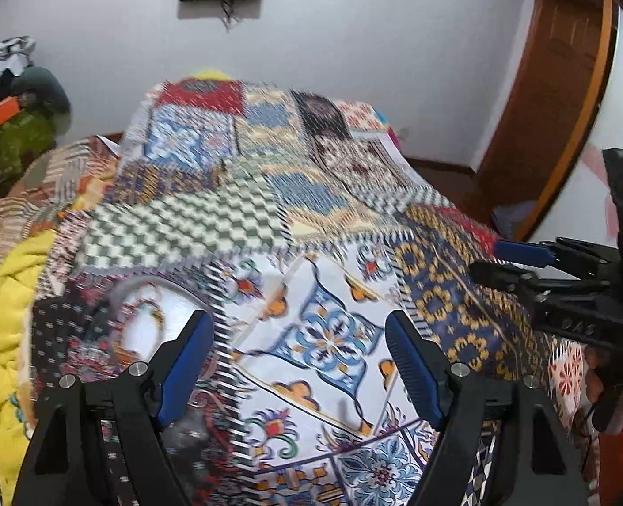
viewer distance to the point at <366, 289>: 0.285 meters.
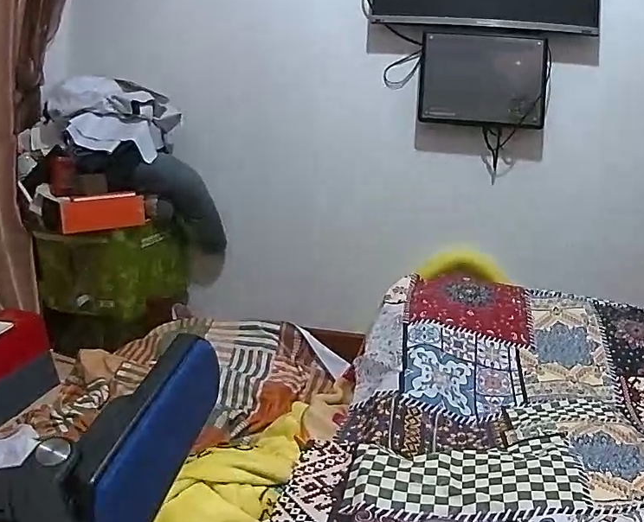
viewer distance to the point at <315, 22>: 1.671 meters.
